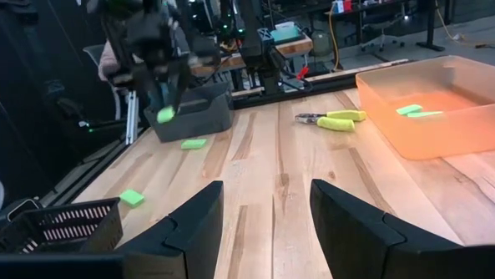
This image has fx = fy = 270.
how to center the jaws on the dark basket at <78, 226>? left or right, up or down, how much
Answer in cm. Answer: Left: 24.1 cm and down: 17.0 cm.
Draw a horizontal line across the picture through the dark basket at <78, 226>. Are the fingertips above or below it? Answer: Above.
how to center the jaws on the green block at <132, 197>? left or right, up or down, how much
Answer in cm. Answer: Left: 19.4 cm and down: 16.5 cm.
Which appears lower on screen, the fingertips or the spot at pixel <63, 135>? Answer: The fingertips.
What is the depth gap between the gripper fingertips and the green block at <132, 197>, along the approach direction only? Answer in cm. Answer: Roughly 28.3 cm.
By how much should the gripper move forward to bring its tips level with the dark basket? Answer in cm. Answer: Roughly 21.2 cm.
